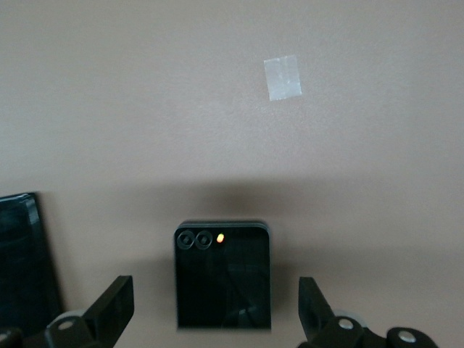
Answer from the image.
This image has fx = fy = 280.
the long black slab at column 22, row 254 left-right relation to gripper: Left
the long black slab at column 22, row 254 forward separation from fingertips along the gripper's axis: 2.0 inches
